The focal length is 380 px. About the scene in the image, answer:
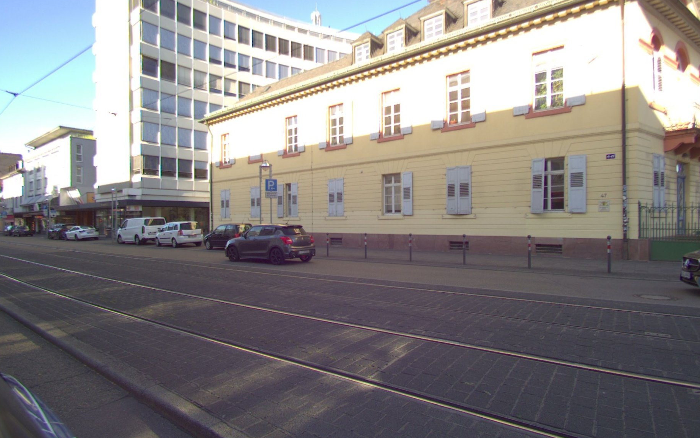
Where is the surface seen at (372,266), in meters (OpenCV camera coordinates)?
(0.78, 1.59, 13.31)

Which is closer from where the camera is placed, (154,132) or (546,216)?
(546,216)

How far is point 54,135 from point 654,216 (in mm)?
68578

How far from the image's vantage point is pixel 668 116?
14496 mm

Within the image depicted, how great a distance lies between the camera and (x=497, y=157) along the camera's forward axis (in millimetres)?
15666

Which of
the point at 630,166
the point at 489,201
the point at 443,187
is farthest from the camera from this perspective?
the point at 443,187

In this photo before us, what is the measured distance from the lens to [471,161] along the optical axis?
53.7 ft

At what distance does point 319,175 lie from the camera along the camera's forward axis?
21.7m

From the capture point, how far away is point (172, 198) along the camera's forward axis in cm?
3913

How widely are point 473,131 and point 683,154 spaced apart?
8.06 metres

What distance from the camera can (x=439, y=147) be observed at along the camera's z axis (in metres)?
17.2

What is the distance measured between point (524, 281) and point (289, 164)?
16608 mm

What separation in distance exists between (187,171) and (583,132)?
37.0 m

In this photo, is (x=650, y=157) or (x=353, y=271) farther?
(x=650, y=157)

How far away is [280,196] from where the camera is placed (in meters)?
23.6

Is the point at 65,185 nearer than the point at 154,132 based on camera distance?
No

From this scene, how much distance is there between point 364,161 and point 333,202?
292cm

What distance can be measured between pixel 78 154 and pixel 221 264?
48837 millimetres

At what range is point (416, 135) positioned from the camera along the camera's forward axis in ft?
58.8

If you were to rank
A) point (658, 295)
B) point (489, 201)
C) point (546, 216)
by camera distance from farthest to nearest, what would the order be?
point (489, 201)
point (546, 216)
point (658, 295)

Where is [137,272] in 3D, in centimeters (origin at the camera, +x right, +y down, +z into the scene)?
(-628, 152, 1110)

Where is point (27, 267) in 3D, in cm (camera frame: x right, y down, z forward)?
(-1131, 164, 1310)

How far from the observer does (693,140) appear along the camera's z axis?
13.7 m
